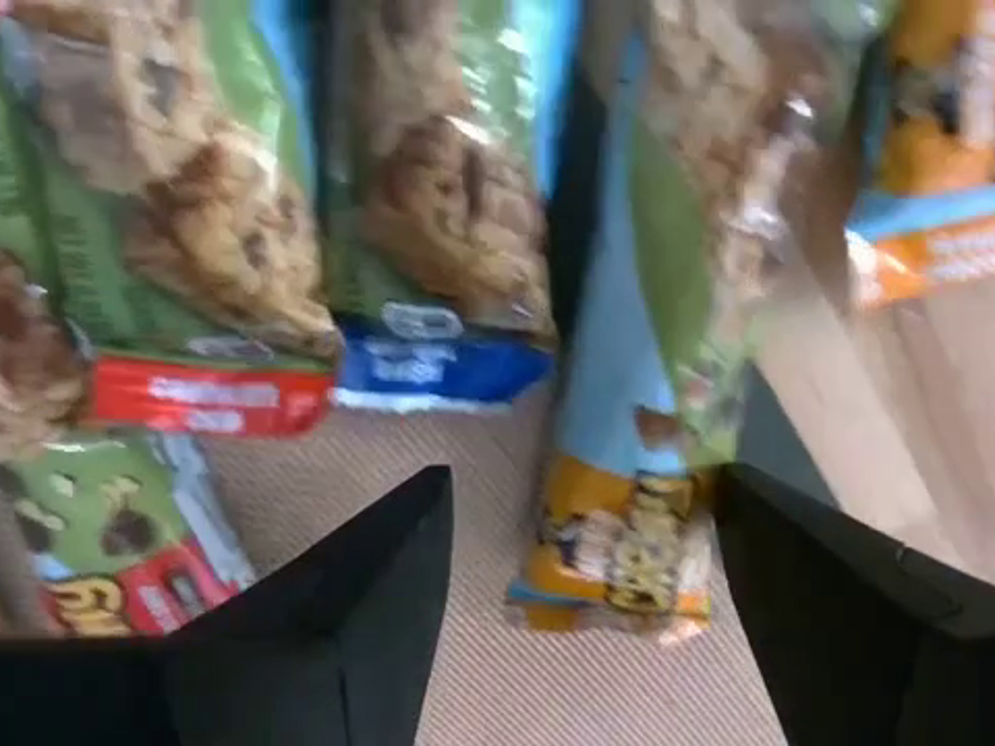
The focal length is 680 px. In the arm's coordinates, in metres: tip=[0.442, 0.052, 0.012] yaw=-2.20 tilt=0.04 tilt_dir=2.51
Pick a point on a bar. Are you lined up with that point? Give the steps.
Bar: at (627, 550)
Going straight down, the gripper lands at: (585, 491)
Offset right in the image ≈ 0.007 m
Offset up in the image ≈ -0.011 m
Image right, in the arm's axes = (cos(yaw), sin(yaw)) = (cos(-2.20), sin(-2.20)) = (-0.589, -0.808)
Image up, in the arm's axes = (-sin(yaw), cos(yaw)) = (0.808, -0.589)
Move = offset right * image right + offset up * image up = 0.007 * (-0.589, -0.808) + (-0.011) * (0.808, -0.589) = (-0.013, 0.001) m
Goal = tip + move = (0.442, 0.052) + (-0.013, 0.001) = (0.429, 0.053) m
Distance to move = sqrt((-0.013)^2 + 0.001^2) = 0.013 m
Lined up (within 0.02 m)? 0.013 < 0.02, so yes
